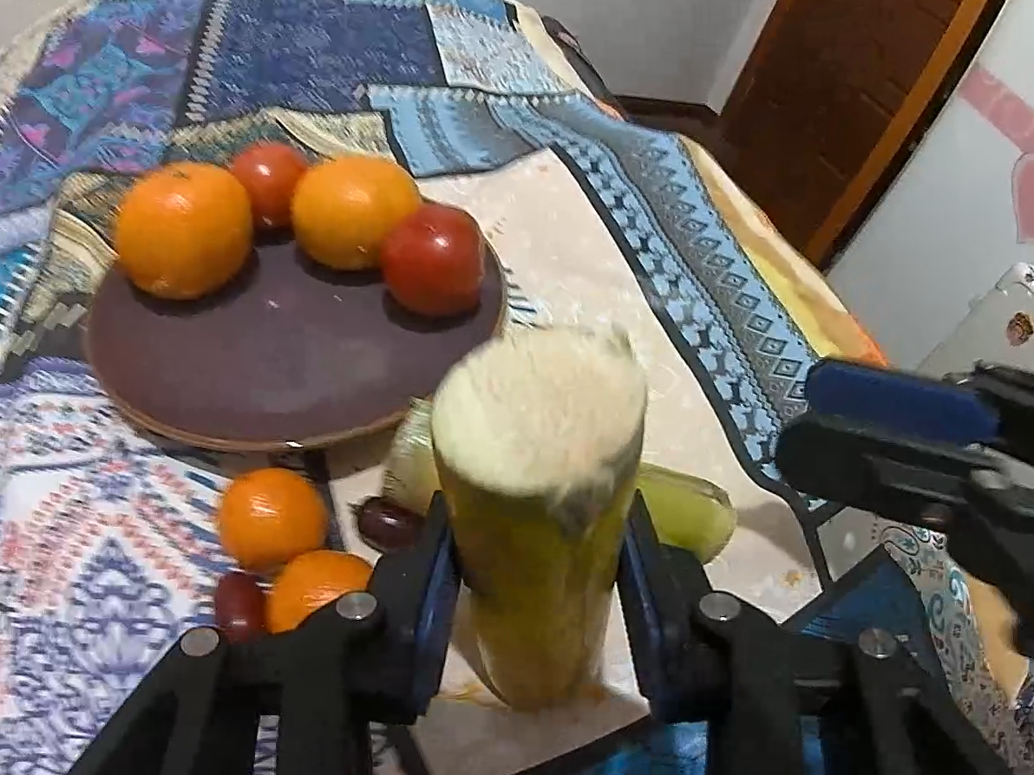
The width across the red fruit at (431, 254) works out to 0.04 metres.
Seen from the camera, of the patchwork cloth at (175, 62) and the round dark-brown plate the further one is the patchwork cloth.
